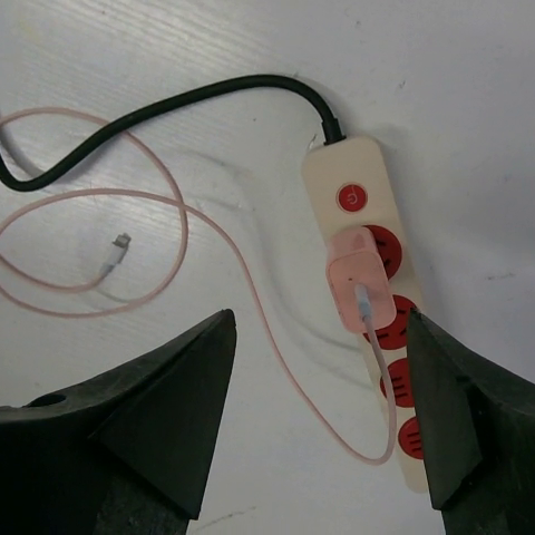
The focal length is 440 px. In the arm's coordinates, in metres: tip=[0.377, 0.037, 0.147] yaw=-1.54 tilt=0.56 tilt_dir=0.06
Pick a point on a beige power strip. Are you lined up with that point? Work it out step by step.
Beige power strip: pixel (346, 178)
Spot straight below the gripper: (326, 263)
Gap right in the image ≈ 0.009 m
Gap up in the image ≈ 0.035 m
Image right, in the arm's axes = (cos(yaw), sin(yaw)) = (cos(-1.54), sin(-1.54)) = (0.031, -1.000)
Image up, in the arm's axes = (-sin(yaw), cos(yaw)) = (1.000, 0.031)
Move = gap right * image right + gap up * image up = 0.009 * (0.031, -1.000) + 0.035 * (1.000, 0.031) = (0.035, -0.008) m
Target = tip + move = (0.377, 0.037) + (0.035, -0.008) = (0.412, 0.029) m
Distance to move = sqrt(0.035^2 + (-0.008)^2) = 0.036 m
Lined up (within 0.02 m)? 0.036 >= 0.02, so no
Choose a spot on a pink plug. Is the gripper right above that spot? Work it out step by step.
Pink plug: pixel (353, 259)
Spot straight below the gripper: (326, 263)
Gap right in the image ≈ 0.013 m
Gap up in the image ≈ 0.004 m
Image right, in the arm's axes = (cos(yaw), sin(yaw)) = (cos(-1.54), sin(-1.54)) = (0.031, -1.000)
Image up, in the arm's axes = (-sin(yaw), cos(yaw)) = (1.000, 0.031)
Move = gap right * image right + gap up * image up = 0.013 * (0.031, -1.000) + 0.004 * (1.000, 0.031) = (0.004, -0.013) m
Target = tip + move = (0.377, 0.037) + (0.004, -0.013) = (0.381, 0.024) m
Distance to move = sqrt(0.004^2 + (-0.013)^2) = 0.014 m
Lined up (within 0.02 m)? 0.014 < 0.02, so yes
